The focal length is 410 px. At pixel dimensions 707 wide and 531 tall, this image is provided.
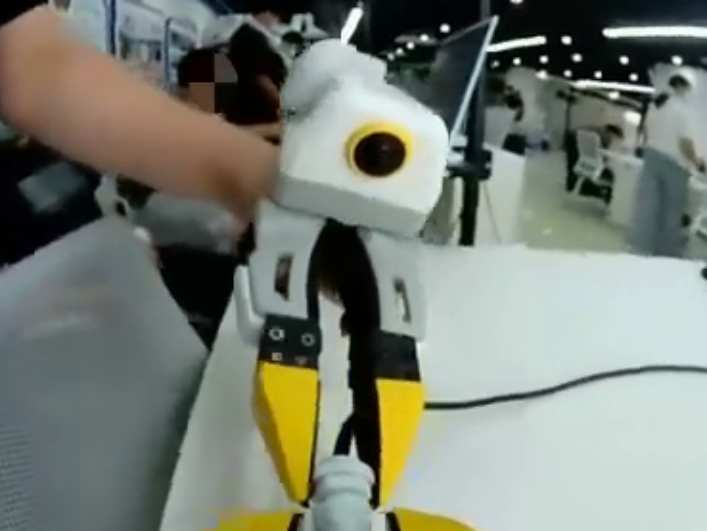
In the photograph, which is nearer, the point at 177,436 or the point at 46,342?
the point at 46,342

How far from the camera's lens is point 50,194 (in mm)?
836

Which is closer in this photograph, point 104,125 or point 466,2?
point 104,125

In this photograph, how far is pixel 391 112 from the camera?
0.165 meters

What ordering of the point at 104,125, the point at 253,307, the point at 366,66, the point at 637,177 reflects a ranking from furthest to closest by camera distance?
the point at 637,177
the point at 104,125
the point at 366,66
the point at 253,307

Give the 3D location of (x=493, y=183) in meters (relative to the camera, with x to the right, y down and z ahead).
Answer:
(0.719, -0.435, 1.986)

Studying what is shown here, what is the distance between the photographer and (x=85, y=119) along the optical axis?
237 millimetres

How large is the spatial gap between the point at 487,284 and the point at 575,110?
5.767m

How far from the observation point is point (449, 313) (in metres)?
0.467

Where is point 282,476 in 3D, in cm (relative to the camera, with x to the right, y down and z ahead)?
(-2.4, 7.1, 12.3)

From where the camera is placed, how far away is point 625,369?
1.193 feet

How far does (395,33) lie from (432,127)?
18.853 feet

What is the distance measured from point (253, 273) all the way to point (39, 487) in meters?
0.187

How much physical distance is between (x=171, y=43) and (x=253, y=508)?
3.740 meters

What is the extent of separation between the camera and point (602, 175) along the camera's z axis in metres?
3.913

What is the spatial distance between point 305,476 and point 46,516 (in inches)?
7.03

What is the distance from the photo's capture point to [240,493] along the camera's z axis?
0.773ft

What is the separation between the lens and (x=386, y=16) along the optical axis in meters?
4.762

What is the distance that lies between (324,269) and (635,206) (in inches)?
156.27

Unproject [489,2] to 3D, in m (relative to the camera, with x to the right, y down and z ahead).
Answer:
(0.269, -0.518, 0.642)

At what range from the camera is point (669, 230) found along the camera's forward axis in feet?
9.036

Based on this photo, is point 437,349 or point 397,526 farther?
point 437,349

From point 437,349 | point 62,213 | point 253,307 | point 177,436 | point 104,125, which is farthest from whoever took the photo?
point 62,213
